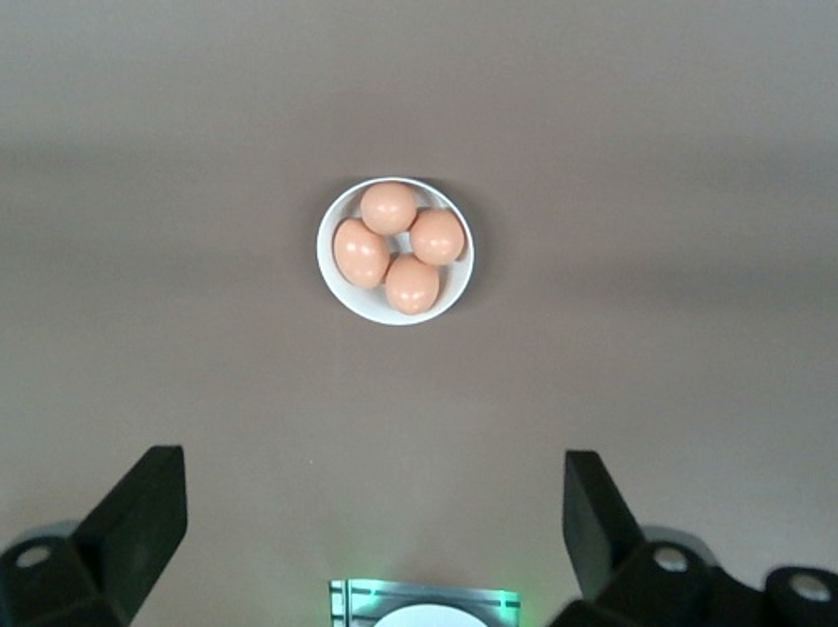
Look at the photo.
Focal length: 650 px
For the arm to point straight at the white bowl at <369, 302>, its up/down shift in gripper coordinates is 3.9 cm down.
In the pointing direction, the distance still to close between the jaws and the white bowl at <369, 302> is 35.0 cm.
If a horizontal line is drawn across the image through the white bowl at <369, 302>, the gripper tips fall below it.
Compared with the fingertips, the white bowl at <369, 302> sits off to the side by 2.8 cm to the left.
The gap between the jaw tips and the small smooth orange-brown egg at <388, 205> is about 31.7 cm.
